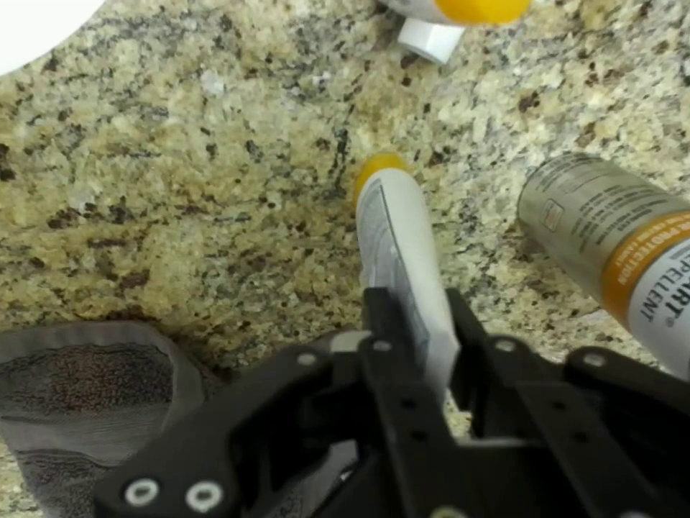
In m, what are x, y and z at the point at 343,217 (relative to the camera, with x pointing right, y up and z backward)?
(-0.001, 0.021, -0.262)

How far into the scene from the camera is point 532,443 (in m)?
0.096

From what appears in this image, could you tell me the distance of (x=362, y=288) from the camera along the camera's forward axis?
0.921 feet

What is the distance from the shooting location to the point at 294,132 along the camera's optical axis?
0.240 m

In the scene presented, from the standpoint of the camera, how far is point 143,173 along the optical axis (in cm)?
23.9

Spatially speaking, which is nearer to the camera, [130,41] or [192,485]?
[192,485]

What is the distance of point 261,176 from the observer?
0.247m

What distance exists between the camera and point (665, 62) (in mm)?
251

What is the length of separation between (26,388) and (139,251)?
0.338ft

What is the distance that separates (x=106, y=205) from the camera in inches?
9.56

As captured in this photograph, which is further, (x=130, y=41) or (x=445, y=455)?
(x=130, y=41)

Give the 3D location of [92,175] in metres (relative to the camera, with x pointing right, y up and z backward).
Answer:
(-0.115, 0.038, -0.236)

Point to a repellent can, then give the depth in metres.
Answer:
[652,265], 0.188 metres

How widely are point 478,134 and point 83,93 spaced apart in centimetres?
17.8

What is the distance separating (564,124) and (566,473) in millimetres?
214

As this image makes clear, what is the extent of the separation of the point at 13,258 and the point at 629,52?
11.99 inches

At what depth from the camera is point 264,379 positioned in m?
0.112

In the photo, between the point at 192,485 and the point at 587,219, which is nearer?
the point at 192,485

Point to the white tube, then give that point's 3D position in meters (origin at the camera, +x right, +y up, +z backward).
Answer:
(412, 237), at (0.021, 0.007, -0.165)
